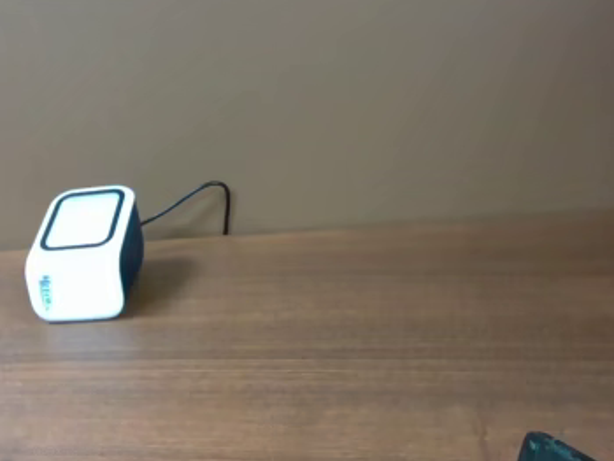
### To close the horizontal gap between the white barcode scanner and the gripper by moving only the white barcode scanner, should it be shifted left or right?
Right.

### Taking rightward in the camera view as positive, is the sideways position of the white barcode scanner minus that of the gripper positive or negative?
Negative.

